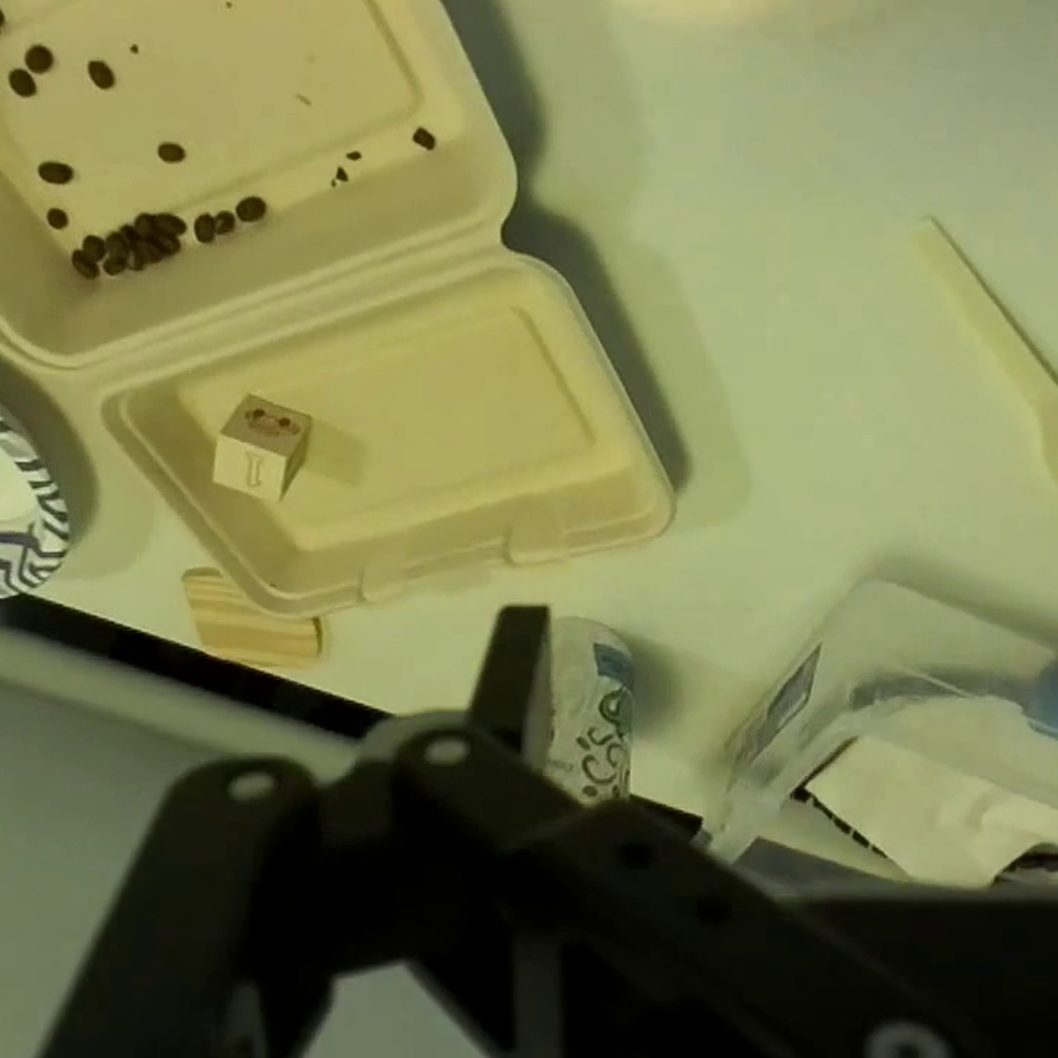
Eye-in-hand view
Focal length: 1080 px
**What's the actual width across the small wooden cube located at <263, 435>? Give it in inches.**
1.4

